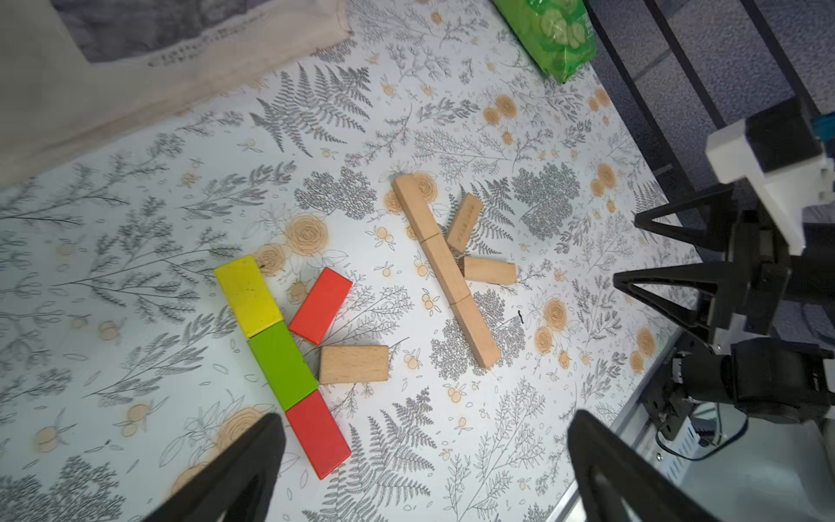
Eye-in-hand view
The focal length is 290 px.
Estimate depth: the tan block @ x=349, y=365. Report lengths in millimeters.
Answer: 254 millimeters
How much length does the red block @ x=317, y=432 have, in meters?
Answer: 0.056 meters
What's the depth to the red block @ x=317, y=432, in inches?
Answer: 9.2 inches
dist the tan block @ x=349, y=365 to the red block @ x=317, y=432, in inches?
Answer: 2.0 inches
